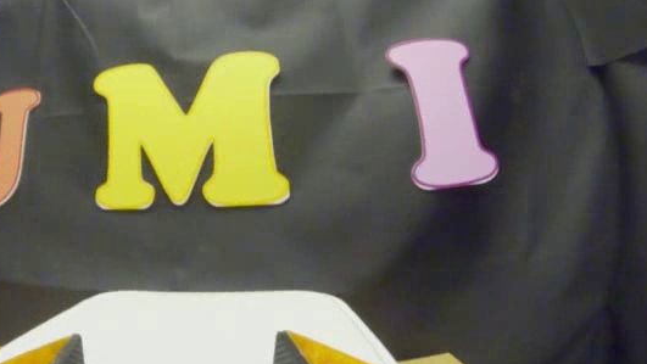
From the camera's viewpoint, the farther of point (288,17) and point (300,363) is point (288,17).
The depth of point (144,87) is 62.8 centimeters.
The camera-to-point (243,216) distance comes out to 63.7 centimeters.
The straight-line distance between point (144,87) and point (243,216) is 31.9 centimeters.
